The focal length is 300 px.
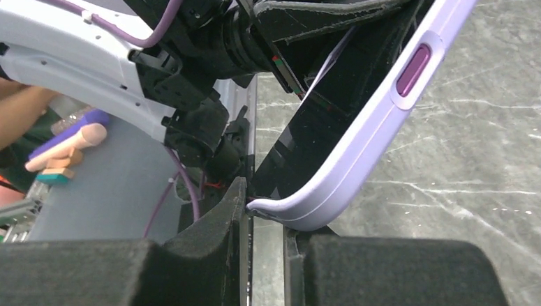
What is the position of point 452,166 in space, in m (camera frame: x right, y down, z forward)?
(0.226, 0.016, 0.365)

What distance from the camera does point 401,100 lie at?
0.098 meters

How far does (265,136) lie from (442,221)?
29.7cm

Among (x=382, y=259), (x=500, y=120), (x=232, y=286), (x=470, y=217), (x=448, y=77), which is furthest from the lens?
(x=448, y=77)

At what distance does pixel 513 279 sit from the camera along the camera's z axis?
28.2 cm

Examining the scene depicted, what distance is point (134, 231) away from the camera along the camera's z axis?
51.4 cm

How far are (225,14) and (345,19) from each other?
0.126m

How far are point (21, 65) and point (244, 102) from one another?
0.339 meters

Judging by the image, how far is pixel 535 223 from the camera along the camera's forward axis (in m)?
0.299

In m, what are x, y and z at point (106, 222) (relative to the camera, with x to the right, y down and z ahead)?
(-0.295, 0.126, 0.555)

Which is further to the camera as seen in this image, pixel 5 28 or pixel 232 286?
pixel 5 28

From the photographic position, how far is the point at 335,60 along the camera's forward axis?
0.459ft

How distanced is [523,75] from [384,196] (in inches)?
10.10

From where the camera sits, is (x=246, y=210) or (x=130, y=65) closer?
(x=246, y=210)

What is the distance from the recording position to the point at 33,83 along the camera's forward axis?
0.364 meters

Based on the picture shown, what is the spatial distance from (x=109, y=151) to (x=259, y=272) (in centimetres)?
47.6

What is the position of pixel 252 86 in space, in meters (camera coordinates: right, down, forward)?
(-0.036, -0.136, 0.615)

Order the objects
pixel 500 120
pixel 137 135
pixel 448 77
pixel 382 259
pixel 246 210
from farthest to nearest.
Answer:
pixel 137 135
pixel 448 77
pixel 500 120
pixel 246 210
pixel 382 259

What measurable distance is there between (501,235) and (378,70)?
0.298 meters

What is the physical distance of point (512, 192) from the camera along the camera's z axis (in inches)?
12.70

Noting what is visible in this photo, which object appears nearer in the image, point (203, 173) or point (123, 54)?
point (123, 54)

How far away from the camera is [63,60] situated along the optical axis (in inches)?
13.23

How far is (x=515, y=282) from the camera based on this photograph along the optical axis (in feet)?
0.918
